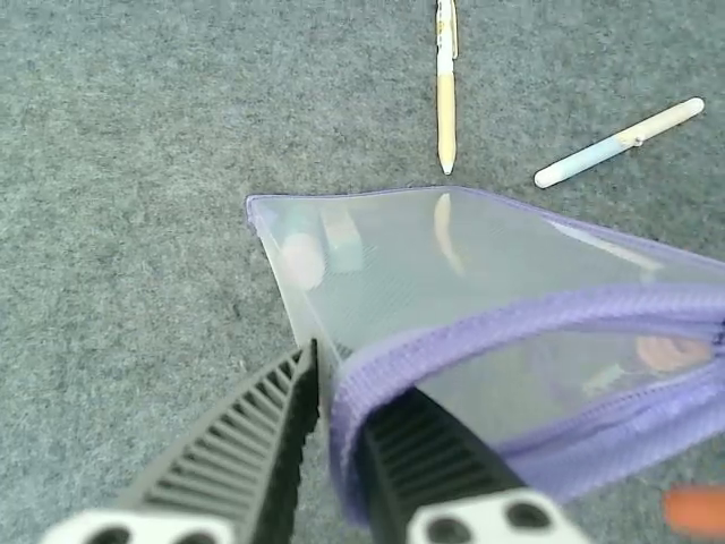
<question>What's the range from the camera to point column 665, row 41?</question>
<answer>0.373 m or so.</answer>
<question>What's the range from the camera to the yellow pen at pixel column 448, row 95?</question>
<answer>0.327 m or so.</answer>
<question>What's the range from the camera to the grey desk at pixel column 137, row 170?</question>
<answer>0.291 m or so.</answer>
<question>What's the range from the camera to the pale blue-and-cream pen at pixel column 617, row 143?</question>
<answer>0.333 m or so.</answer>
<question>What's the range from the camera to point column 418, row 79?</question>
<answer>0.334 m or so.</answer>
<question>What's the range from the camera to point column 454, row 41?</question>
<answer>0.345 m or so.</answer>
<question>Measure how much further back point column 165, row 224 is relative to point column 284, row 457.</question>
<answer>It's 0.189 m farther away.</answer>
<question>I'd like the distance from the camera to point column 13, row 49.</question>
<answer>It's about 0.300 m away.</answer>
